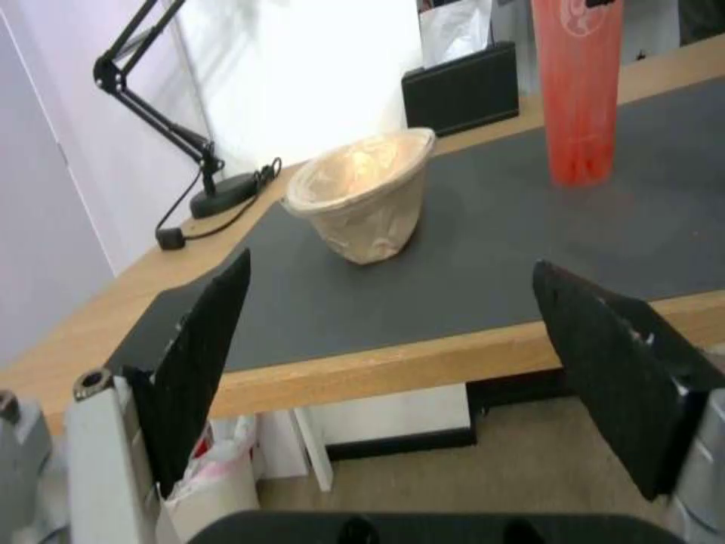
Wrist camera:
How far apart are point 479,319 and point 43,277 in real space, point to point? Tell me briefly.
The Euclidean distance from point 479,319 to point 43,277 measures 1014 millimetres.

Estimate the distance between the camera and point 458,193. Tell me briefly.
The depth at point 458,193 is 430 millimetres.

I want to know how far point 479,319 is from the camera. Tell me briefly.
Point 479,319 is at a depth of 248 millimetres.

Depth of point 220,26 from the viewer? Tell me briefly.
In camera coordinates, point 220,26 has a depth of 806 millimetres.

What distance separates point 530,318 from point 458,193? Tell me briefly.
The 3D distance between point 530,318 and point 458,193 comes to 217 millimetres.

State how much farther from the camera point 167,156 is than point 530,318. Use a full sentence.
The distance from the camera to point 167,156 minus the distance to point 530,318 comes out to 659 millimetres.

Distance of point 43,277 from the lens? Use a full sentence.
In this image, the depth of point 43,277 is roughly 843 millimetres.

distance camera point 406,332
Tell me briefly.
The image puts point 406,332 at a depth of 262 millimetres.

